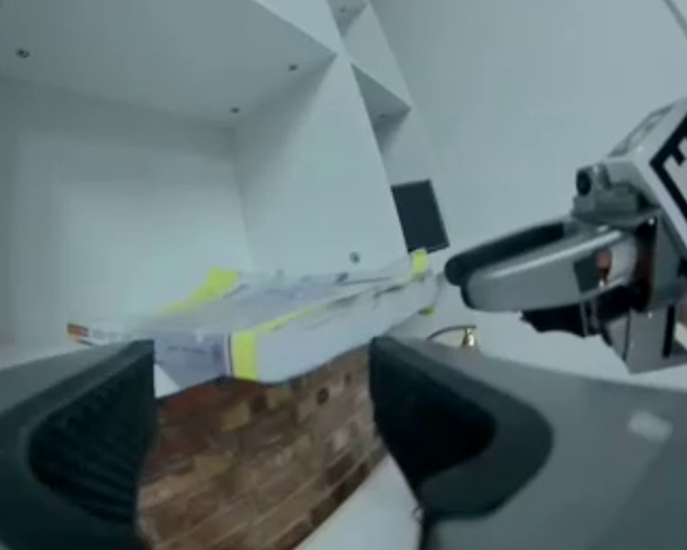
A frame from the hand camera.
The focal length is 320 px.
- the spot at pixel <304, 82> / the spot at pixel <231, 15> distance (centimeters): 17
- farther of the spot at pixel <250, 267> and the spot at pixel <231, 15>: spot at pixel <250, 267>
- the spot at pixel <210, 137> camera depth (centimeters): 46
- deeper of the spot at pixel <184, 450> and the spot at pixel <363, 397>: spot at pixel <363, 397>
